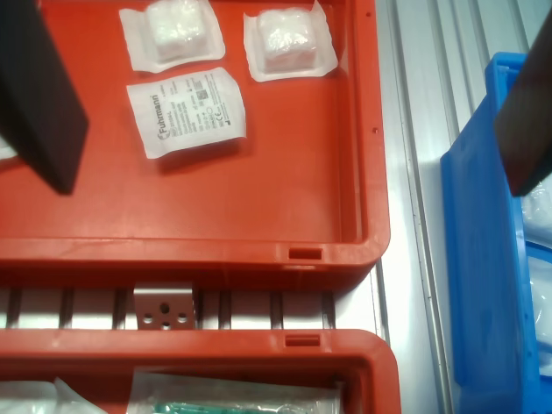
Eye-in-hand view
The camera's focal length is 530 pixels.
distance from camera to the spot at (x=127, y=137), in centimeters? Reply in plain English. It's about 45.6 centimeters away.
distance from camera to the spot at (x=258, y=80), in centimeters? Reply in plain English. It's about 47.9 centimeters away.
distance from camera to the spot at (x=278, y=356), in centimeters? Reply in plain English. It's about 32.2 centimeters away.
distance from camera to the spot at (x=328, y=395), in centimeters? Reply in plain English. It's about 38.7 centimeters away.
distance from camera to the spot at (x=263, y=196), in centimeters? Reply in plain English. It's about 44.3 centimeters away.
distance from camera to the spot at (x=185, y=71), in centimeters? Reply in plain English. It's about 48.1 centimeters away.
